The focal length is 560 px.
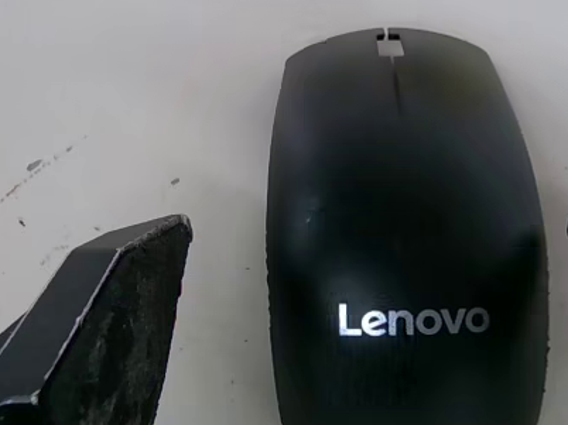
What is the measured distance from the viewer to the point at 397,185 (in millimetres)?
108

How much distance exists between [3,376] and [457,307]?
0.231 feet

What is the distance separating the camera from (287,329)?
0.102 metres

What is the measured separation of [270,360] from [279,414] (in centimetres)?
1.1

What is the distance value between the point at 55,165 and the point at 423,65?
10.4 cm

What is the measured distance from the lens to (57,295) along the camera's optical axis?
68 mm

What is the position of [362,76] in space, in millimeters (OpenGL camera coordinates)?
(18, 32, -129)

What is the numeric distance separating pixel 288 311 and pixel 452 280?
30 mm

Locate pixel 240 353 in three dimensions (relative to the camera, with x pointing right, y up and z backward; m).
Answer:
(-0.009, -0.029, -0.117)

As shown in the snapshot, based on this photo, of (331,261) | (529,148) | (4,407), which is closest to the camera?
(4,407)

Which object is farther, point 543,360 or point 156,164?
point 156,164

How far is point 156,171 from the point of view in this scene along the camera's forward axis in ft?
0.509

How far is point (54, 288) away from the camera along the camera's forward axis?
0.226 feet

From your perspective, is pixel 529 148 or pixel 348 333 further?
pixel 529 148

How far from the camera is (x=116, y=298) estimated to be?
7.1 centimetres

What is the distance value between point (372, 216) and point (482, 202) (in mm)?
22

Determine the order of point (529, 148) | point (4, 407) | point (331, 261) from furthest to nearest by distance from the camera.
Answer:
point (529, 148) → point (331, 261) → point (4, 407)

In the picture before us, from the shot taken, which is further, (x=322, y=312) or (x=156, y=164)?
(x=156, y=164)

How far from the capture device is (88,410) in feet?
0.209

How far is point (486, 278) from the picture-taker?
9.9 centimetres

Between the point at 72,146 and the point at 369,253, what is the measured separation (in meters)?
0.102

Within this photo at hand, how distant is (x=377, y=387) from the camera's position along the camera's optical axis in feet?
0.323

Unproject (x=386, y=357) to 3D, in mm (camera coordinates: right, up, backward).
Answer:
(18, -25, -98)
